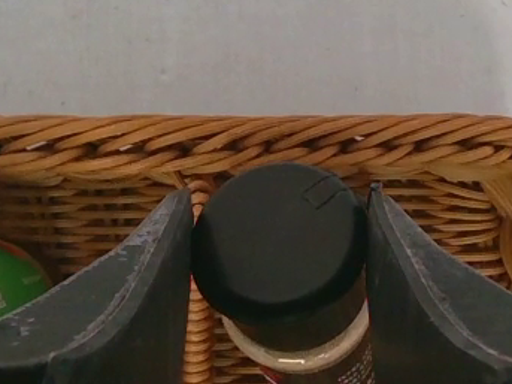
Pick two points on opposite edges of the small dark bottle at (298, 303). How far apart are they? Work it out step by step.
True span ≈ 3.1 cm
Edges: (216, 308), (365, 300)
Span in pixels = √((365 - 216)² + (308 - 300)²) = 149 px
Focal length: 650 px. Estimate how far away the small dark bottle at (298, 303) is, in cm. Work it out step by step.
Distance from the camera = focal length · true span / span in pixels = 650 · 3.1 / 149 = 13.5 cm
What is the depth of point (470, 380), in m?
0.07
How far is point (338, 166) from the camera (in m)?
0.19
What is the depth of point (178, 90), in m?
0.25
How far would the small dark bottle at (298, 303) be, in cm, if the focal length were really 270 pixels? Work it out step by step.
Distance from the camera = focal length · true span / span in pixels = 270 · 3.1 / 149 = 5.6 cm
